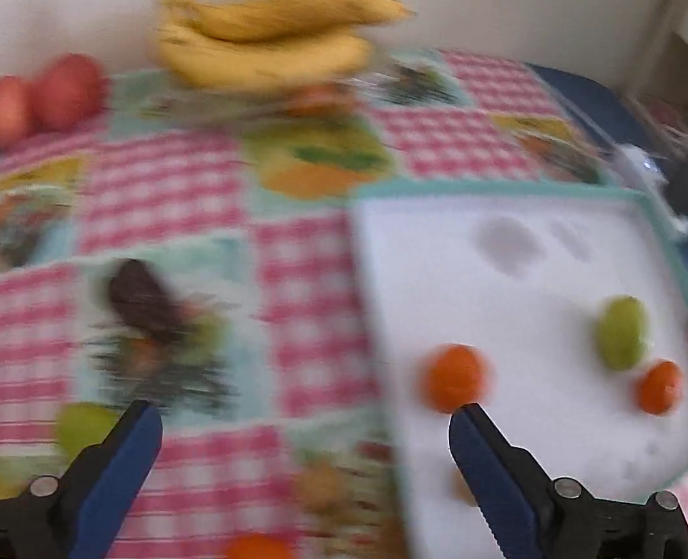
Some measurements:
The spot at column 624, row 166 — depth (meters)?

I'd estimate 0.337 meters.

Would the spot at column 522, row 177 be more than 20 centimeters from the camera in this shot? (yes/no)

Yes

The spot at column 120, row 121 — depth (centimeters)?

It's 29.7 centimeters away.

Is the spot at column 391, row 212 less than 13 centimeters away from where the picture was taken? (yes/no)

No

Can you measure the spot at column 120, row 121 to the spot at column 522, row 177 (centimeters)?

Around 35.4 centimeters.

